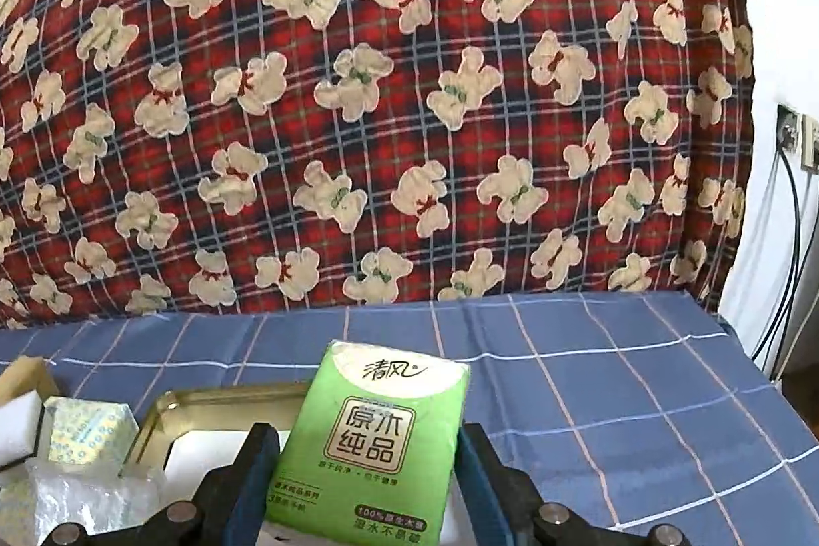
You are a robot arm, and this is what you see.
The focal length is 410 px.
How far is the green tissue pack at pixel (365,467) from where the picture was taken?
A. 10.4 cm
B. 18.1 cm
A
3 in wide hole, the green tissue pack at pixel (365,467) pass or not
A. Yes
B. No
A
